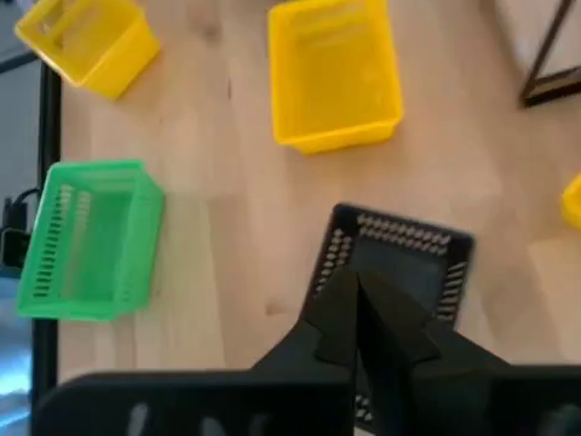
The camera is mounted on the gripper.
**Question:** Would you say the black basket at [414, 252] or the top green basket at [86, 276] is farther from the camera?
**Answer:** The top green basket

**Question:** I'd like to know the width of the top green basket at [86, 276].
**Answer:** 4.8 inches

